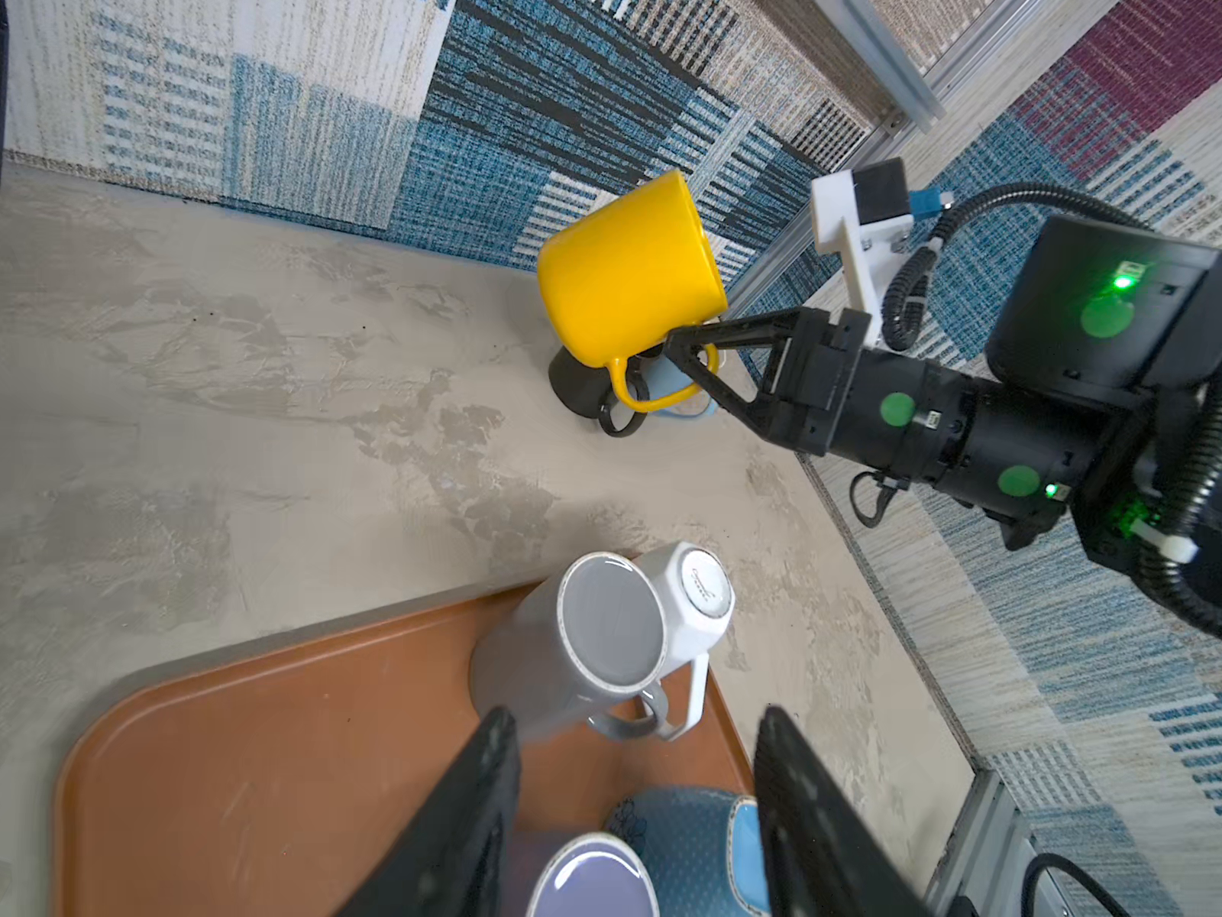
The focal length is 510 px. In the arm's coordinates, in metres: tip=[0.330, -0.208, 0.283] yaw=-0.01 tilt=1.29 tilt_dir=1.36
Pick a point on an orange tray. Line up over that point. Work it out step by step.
Orange tray: at (240, 788)
Going straight down, the gripper lands at: (331, 888)
Error right in the picture ≈ -0.054 m
Error up in the picture ≈ 0.033 m
Picture right, in the arm's axes = (cos(yaw), sin(yaw)) = (cos(-0.01), sin(-0.01)) = (1.000, -0.010)
Picture up, in the arm's axes = (-sin(yaw), cos(yaw)) = (0.010, 1.000)
Move = error right * picture right + error up * picture up = -0.054 * (1.000, -0.010) + 0.033 * (0.010, 1.000) = (-0.054, 0.034) m
Target = tip + move = (0.330, -0.208) + (-0.054, 0.034) = (0.276, -0.174) m
Length of the move = sqrt((-0.054)^2 + 0.034^2) = 0.064 m
Already lined up (within 0.02 m)? 0.064 >= 0.02, so no
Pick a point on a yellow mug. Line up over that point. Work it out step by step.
Yellow mug: at (628, 269)
Going straight down, the gripper lands at: (331, 888)
Error right in the picture ≈ 0.017 m
Error up in the picture ≈ 0.226 m
Picture right, in the arm's axes = (cos(yaw), sin(yaw)) = (cos(-0.01), sin(-0.01)) = (1.000, -0.010)
Picture up, in the arm's axes = (-sin(yaw), cos(yaw)) = (0.010, 1.000)
Move = error right * picture right + error up * picture up = 0.017 * (1.000, -0.010) + 0.226 * (0.010, 1.000) = (0.019, 0.226) m
Target = tip + move = (0.330, -0.208) + (0.019, 0.226) = (0.349, 0.018) m
Length of the move = sqrt(0.019^2 + 0.226^2) = 0.227 m
Already lined up (within 0.02 m)? 0.227 >= 0.02, so no
